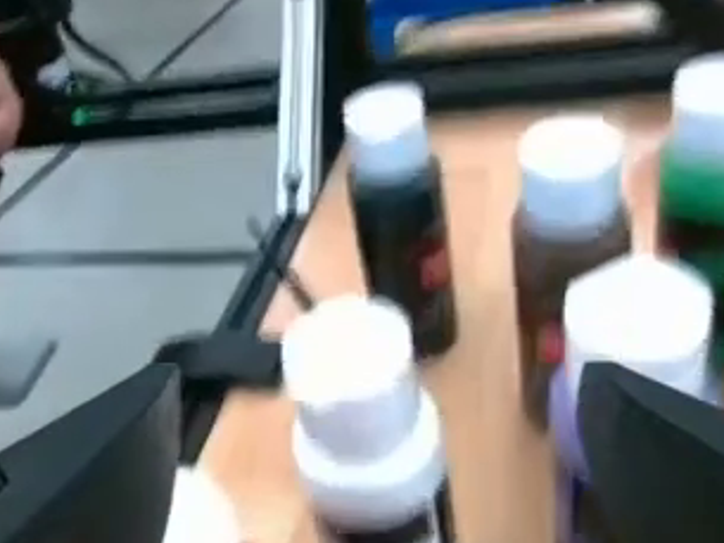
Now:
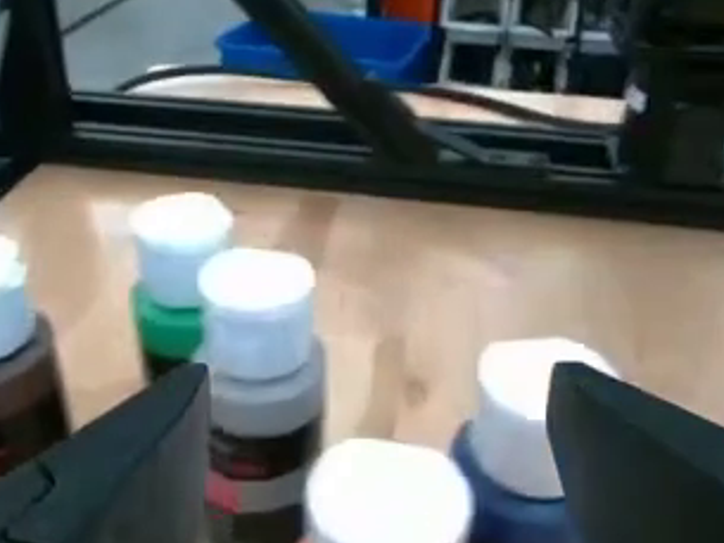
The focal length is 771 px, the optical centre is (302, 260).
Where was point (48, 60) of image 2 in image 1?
[360, 25]
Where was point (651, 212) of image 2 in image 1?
out of view
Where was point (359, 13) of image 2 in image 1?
out of view
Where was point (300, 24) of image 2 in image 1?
out of view
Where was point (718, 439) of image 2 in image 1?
on the gripper
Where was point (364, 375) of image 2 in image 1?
out of view
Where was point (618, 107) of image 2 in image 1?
out of view
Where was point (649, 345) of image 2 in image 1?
out of view
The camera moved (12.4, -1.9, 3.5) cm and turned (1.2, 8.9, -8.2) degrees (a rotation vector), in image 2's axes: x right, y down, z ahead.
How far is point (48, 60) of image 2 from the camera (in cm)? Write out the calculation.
Match in image 1: (360, 25)
Lens distortion: small
Corrected for the turn = (360, 25) rotated by (-1.2, -8.9, 8.2) degrees = (272, 45)
Parallax in x = 272 - 48 = 224 px
Pixels from centre = 272 - 302 = -30 px
Depth = (focal length * move right - pixels from centre * move ahead) / parallax = (771 * 12.4 - (-30) * 3.5) / 224 = (9560.4 - (-105)) / 224 = 9665.4 / 224 = 43.1 cm
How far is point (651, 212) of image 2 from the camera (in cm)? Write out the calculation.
Match in image 1: out of view, so can't triangulate
Depth ~ 39.6 cm
